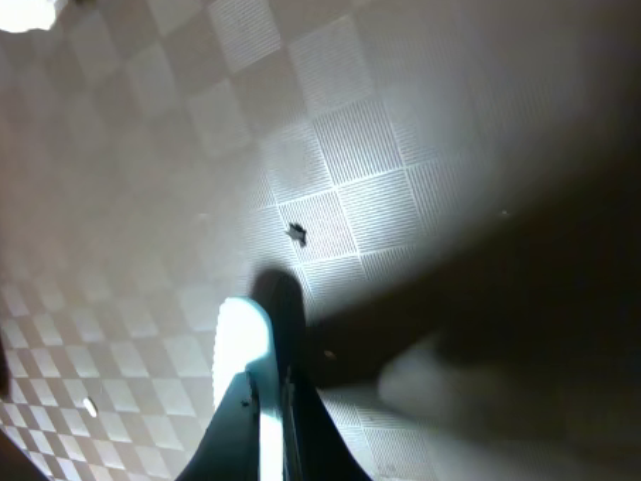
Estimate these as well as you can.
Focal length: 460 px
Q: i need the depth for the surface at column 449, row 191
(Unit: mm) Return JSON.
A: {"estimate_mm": 74}
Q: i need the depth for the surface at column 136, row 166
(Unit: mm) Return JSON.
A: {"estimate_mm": 101}
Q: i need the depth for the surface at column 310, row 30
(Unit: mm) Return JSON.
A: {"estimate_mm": 74}
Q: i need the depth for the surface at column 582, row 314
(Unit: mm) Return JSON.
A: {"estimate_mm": 71}
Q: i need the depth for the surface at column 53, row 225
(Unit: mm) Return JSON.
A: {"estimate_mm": 124}
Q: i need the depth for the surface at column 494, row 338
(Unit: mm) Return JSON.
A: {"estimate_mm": 78}
